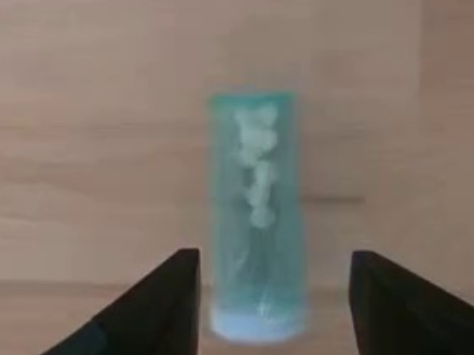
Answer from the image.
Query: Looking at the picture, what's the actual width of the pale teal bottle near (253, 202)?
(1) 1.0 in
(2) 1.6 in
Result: 1
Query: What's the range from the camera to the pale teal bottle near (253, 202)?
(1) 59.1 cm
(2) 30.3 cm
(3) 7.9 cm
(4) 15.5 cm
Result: 4
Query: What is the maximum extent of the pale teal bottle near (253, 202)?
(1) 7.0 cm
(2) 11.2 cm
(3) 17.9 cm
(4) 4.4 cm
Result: 1
